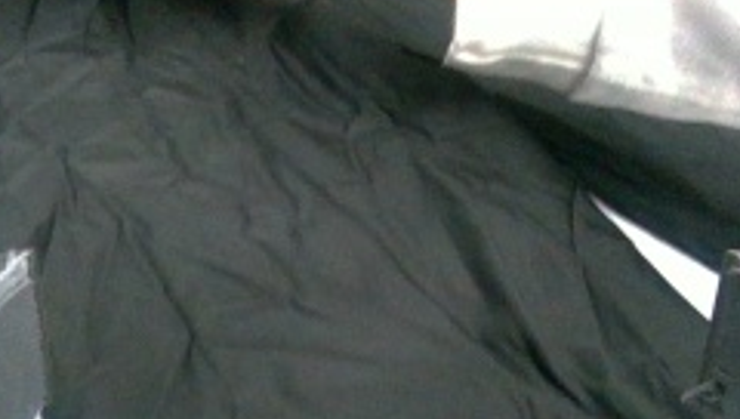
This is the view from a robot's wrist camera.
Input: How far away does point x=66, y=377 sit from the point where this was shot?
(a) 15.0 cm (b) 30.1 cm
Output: (a) 15.0 cm
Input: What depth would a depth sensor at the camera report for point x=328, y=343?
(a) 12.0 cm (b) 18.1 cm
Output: (b) 18.1 cm
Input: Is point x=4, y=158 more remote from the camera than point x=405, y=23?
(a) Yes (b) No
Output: (b) No
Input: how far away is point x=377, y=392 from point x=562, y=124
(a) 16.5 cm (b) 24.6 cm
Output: (a) 16.5 cm
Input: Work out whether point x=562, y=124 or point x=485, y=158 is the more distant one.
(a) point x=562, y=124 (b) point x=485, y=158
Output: (a) point x=562, y=124
